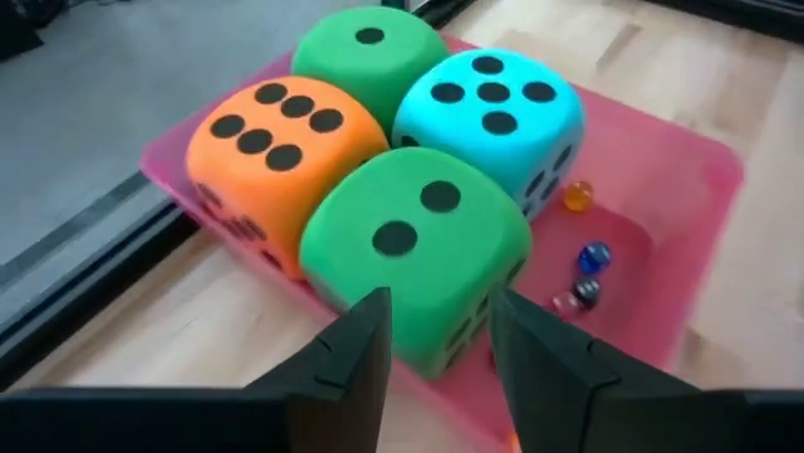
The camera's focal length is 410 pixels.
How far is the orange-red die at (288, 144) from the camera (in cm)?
20.7
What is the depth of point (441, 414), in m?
0.198
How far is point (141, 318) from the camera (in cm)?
23.1
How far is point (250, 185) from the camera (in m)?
0.177
